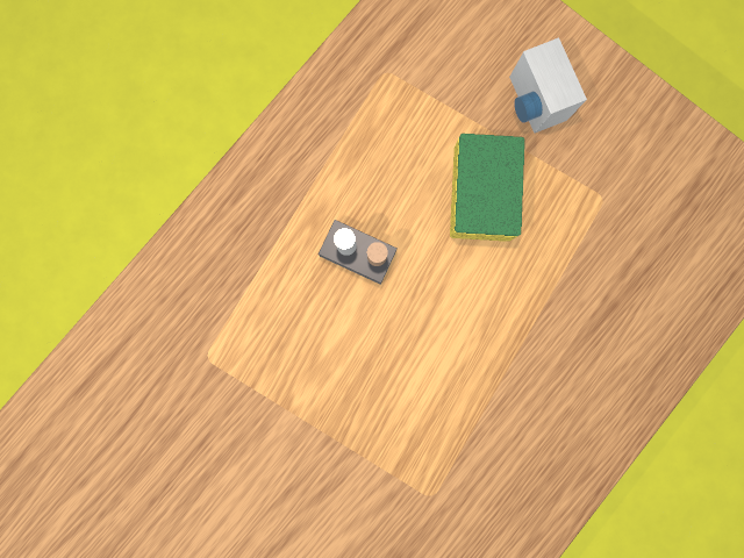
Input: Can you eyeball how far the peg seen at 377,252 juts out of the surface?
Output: 3.2 centimetres
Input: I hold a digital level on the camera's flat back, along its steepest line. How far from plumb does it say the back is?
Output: 85°
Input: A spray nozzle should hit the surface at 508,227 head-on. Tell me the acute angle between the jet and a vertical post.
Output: 0°
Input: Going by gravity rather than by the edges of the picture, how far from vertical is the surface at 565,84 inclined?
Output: 90°
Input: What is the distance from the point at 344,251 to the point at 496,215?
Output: 15.2 centimetres
